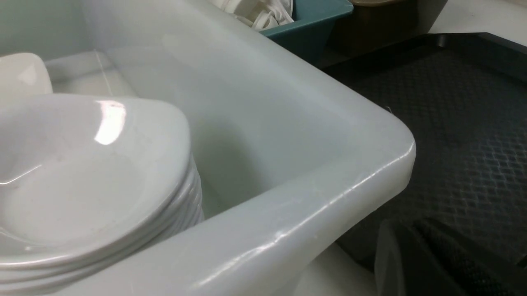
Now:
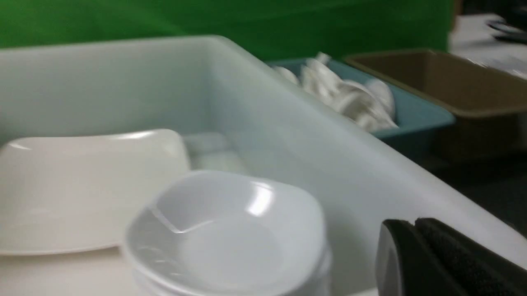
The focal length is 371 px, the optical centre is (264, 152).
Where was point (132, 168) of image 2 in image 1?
out of view
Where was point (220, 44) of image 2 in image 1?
out of view
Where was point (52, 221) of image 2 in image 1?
out of view
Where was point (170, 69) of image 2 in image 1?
out of view
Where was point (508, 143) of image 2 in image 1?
[405, 28]
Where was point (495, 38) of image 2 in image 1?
out of view
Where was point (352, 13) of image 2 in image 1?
out of view
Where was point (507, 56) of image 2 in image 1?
out of view
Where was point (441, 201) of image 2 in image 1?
[321, 92]
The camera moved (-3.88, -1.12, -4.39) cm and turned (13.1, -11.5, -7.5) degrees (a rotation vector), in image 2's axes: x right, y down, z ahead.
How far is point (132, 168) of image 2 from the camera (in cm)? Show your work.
In image 1: out of view, so can't triangulate
Depth: about 50.8 cm
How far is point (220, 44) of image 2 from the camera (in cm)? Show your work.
In image 1: out of view, so can't triangulate
Depth: about 54.8 cm
